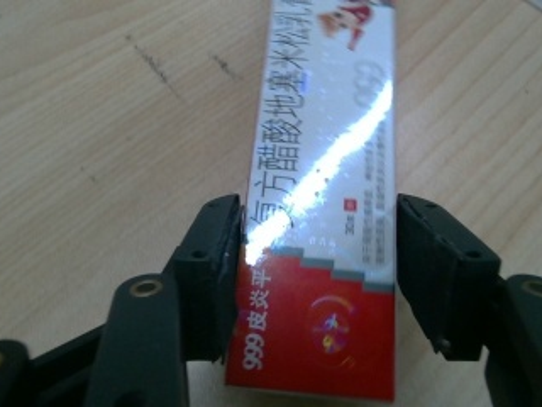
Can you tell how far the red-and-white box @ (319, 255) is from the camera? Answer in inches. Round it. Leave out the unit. 3
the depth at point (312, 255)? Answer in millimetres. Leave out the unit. 88
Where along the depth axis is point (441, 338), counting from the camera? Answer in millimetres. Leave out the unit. 74
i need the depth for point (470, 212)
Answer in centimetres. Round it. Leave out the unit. 12
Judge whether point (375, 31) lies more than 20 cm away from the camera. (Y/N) N
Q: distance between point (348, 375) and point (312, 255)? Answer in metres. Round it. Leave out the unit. 0.03
